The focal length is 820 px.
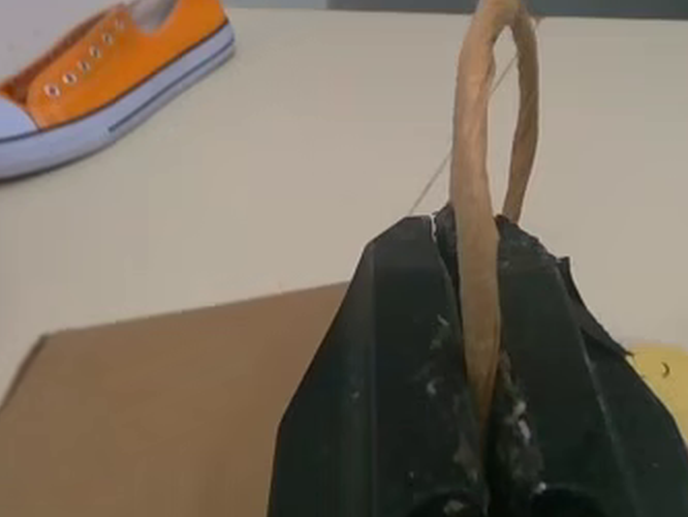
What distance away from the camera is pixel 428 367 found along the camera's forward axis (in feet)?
0.210

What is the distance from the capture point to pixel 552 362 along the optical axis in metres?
0.065

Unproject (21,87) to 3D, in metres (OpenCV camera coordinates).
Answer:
(-0.216, -0.115, 0.545)

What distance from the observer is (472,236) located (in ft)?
0.235

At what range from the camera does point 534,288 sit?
2.82 inches

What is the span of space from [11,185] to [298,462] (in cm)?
53.2

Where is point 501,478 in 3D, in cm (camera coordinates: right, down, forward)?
(1.2, 1.6, 6.2)

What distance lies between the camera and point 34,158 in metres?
0.533

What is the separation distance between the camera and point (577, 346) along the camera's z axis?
6.6cm

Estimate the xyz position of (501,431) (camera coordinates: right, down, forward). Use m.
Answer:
(0.012, 0.013, 0.063)

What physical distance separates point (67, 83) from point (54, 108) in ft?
0.070

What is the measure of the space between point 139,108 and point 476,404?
55.4 centimetres

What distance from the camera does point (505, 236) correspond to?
79mm

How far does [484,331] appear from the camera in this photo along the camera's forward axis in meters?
0.067

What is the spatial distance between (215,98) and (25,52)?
15.9cm

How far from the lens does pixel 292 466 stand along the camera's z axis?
62 mm
